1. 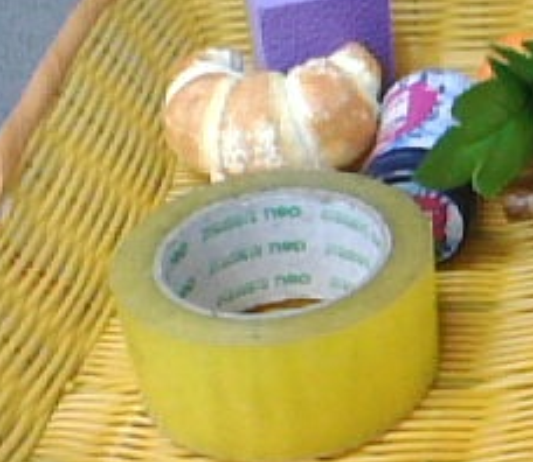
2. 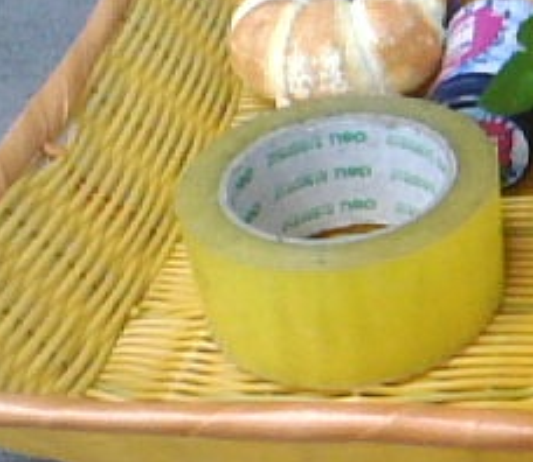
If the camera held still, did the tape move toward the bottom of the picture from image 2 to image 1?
Yes.
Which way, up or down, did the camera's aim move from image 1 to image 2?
Down.
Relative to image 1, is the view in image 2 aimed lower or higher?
Lower.
